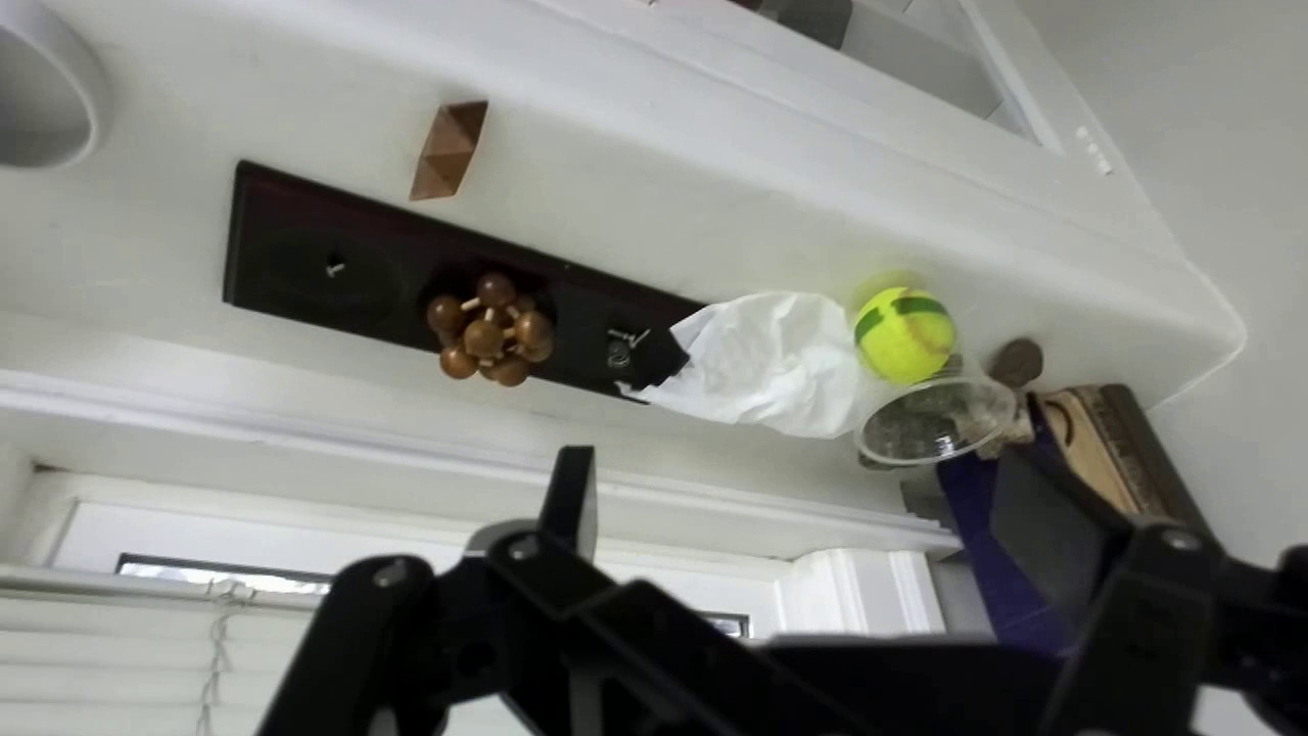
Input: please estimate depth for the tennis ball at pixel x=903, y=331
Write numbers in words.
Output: four hundred seventy-seven millimetres
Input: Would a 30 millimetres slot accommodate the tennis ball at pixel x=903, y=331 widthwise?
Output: nope
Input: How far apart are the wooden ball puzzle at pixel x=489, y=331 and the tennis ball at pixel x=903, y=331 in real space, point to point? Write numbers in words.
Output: two hundred fifty-eight millimetres
